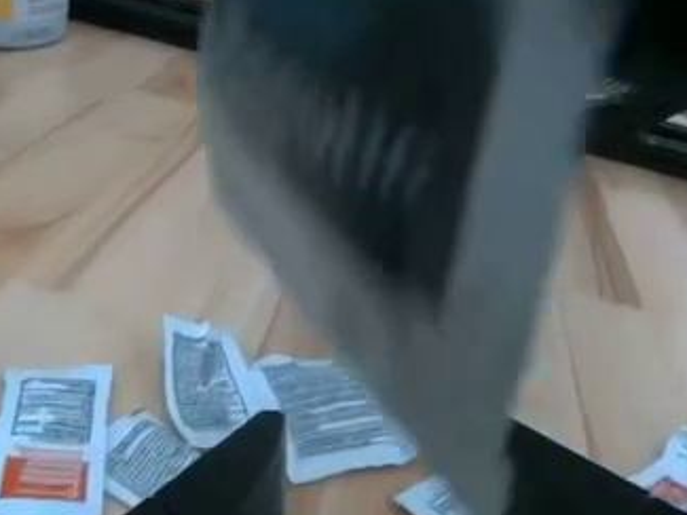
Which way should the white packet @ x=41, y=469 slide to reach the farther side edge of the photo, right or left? Right
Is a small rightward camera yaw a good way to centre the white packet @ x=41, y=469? No
